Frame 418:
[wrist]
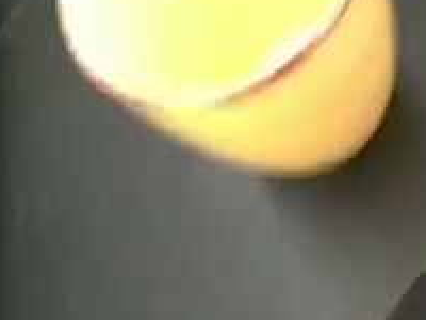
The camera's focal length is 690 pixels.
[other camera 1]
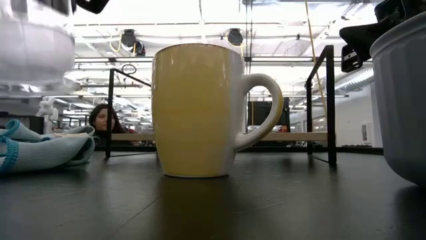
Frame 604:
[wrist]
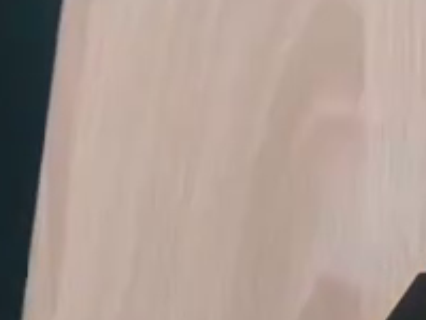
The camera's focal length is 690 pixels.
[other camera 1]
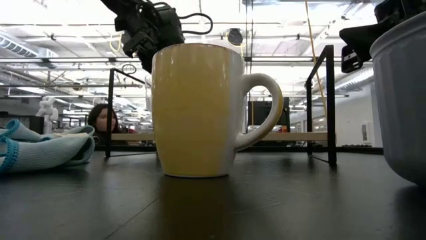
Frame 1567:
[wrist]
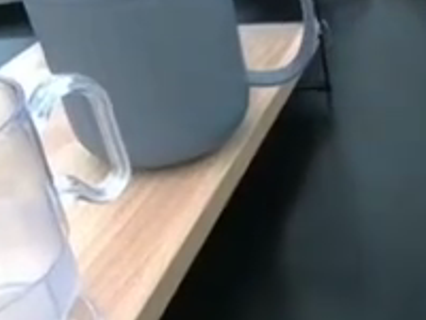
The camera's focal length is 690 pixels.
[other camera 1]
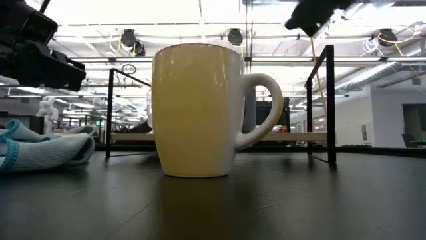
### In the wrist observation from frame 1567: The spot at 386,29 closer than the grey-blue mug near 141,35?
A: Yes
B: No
B: No

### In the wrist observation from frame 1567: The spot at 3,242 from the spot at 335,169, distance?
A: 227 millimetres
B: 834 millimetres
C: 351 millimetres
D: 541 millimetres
A: 227 millimetres

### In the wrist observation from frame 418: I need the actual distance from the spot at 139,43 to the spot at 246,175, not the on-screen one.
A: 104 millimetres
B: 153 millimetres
A: 104 millimetres

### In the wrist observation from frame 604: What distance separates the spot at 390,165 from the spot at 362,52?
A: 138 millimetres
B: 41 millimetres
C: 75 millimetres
B: 41 millimetres

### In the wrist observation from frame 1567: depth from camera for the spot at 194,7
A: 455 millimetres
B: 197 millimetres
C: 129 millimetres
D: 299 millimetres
D: 299 millimetres

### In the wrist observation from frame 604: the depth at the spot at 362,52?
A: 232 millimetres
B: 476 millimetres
A: 232 millimetres

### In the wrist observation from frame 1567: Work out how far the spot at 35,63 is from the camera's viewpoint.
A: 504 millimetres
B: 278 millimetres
A: 504 millimetres

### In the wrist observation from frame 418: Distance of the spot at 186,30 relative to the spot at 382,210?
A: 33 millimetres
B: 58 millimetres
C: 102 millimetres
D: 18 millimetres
C: 102 millimetres

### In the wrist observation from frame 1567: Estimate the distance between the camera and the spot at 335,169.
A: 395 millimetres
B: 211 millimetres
A: 395 millimetres

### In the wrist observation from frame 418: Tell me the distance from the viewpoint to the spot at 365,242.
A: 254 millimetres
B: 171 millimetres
A: 254 millimetres

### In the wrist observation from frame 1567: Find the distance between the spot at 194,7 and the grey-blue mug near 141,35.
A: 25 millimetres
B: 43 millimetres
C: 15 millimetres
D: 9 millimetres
A: 25 millimetres

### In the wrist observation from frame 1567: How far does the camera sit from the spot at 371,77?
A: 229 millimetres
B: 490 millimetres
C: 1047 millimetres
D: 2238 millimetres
B: 490 millimetres

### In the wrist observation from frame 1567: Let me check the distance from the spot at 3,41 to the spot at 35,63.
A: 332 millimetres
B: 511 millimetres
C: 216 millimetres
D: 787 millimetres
C: 216 millimetres

